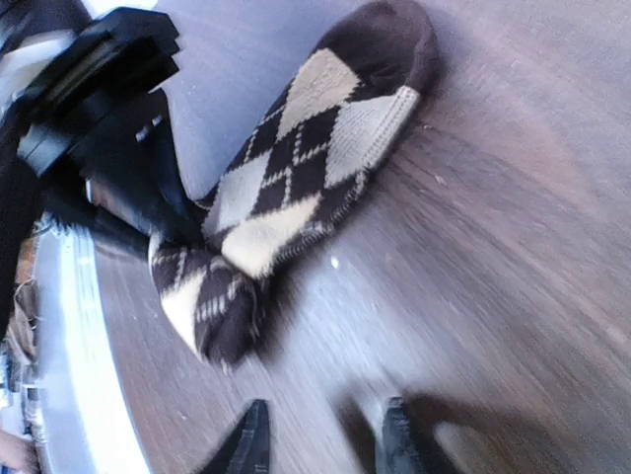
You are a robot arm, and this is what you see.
### What distance is the point at (x=242, y=377) from the camera at in inches? Digits only.
5.3

### Looking at this photo, what's the depth of the point at (x=497, y=343) in inches? Digits only.
3.2

### does the point at (x=561, y=53) sit further than 7 inches away from the lens
No

